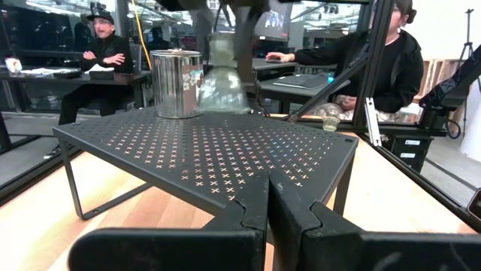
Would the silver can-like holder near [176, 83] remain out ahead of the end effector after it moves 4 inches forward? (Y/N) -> Y
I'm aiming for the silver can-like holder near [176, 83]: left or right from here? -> left
